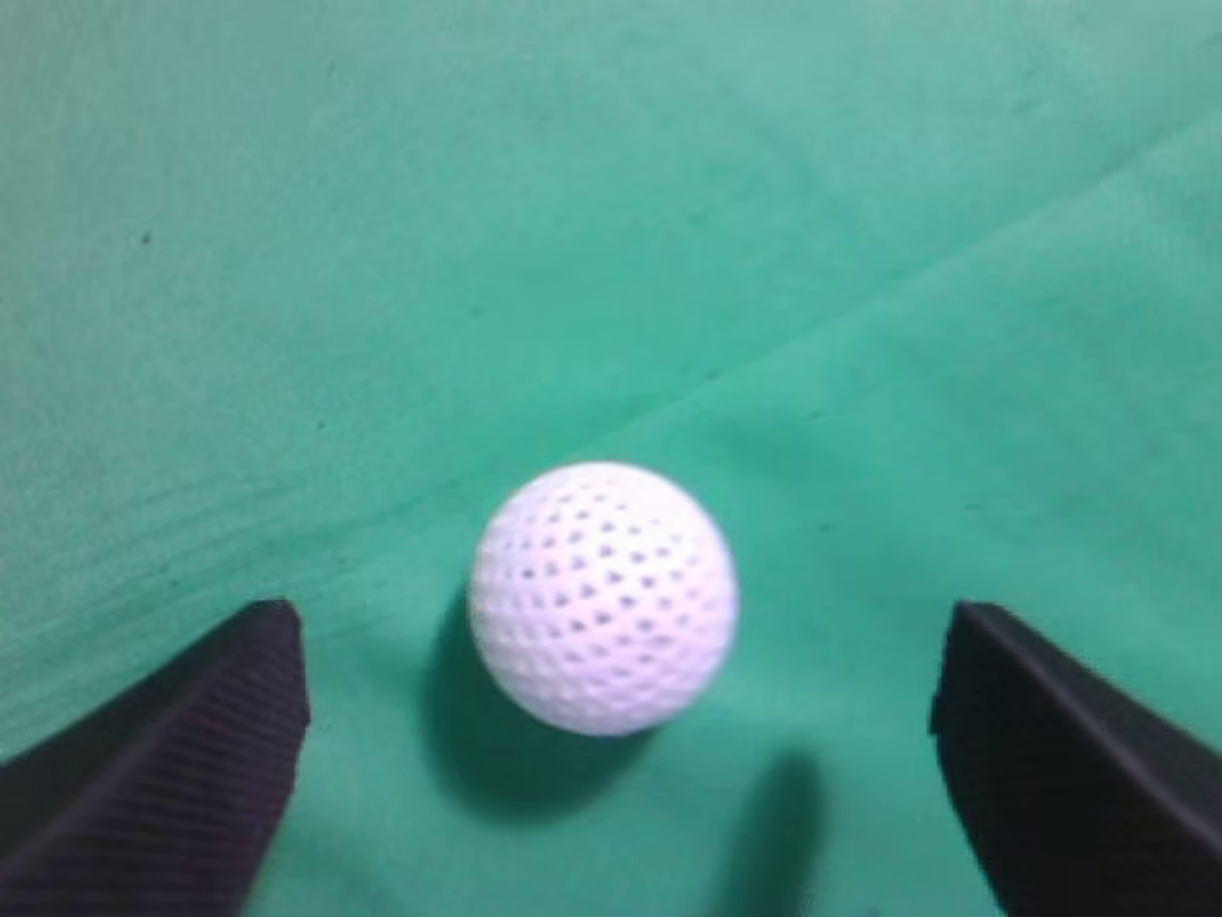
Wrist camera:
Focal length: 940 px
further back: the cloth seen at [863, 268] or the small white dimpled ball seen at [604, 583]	the cloth
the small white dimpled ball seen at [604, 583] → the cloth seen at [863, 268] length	81 millimetres
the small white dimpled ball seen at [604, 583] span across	39 millimetres
